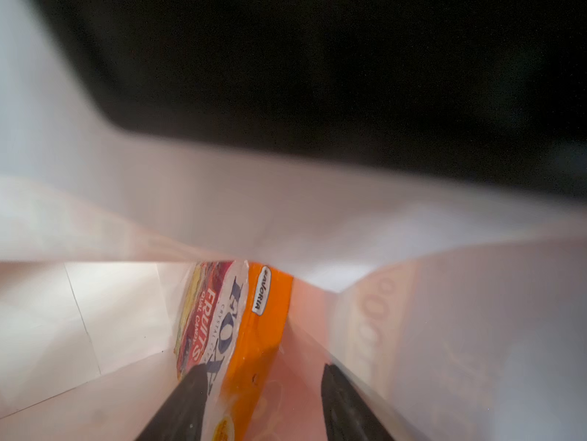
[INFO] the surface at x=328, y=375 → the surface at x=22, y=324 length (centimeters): 24.2
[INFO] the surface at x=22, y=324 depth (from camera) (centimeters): 16.6
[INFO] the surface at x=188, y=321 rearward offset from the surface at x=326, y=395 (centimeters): 6.0
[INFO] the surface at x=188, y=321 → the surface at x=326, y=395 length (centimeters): 10.0
